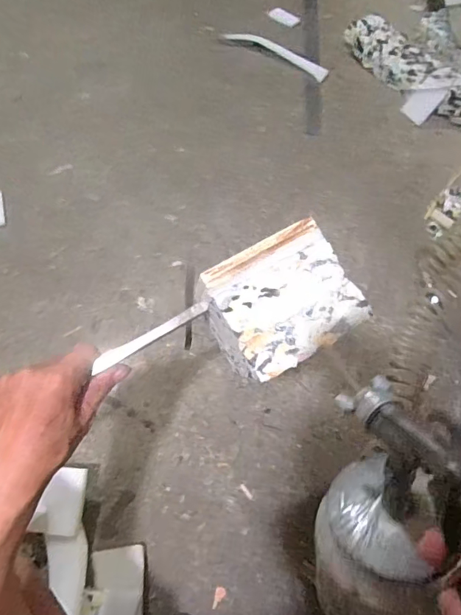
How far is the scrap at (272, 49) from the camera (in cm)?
114.7
